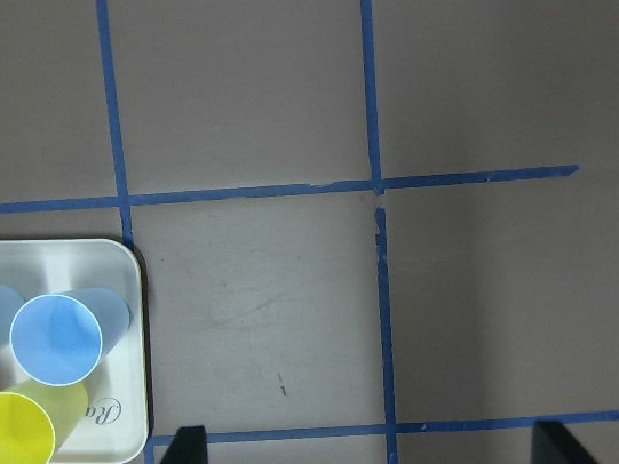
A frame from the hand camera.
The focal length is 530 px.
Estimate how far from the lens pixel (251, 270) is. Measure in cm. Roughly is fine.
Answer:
50 cm
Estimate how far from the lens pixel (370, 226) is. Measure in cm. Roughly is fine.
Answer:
49 cm
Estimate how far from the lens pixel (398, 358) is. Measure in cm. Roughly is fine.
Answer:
50 cm
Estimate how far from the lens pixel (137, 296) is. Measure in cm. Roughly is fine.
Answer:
50 cm
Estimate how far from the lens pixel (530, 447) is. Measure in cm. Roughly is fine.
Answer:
50 cm
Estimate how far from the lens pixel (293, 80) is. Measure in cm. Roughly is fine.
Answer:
48 cm
